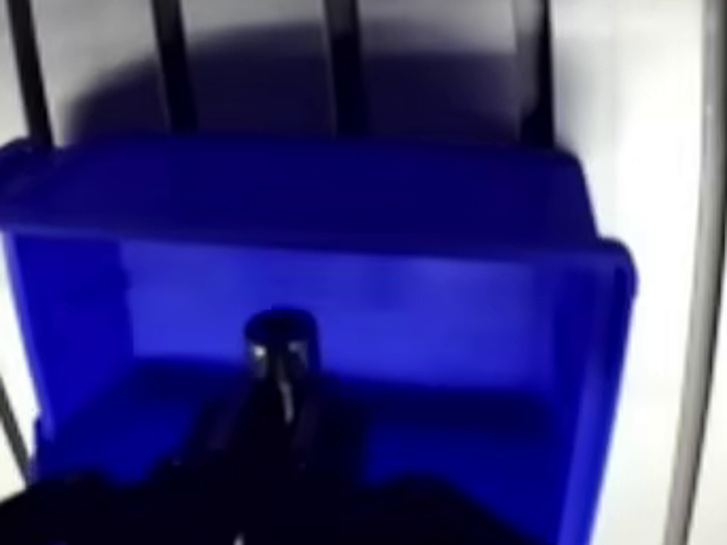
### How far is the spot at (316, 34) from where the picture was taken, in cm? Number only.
21.3

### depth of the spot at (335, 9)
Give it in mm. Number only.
216

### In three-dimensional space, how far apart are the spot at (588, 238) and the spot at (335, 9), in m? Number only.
0.103

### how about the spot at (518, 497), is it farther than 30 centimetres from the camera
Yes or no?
No.

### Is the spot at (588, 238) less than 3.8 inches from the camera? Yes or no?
No.

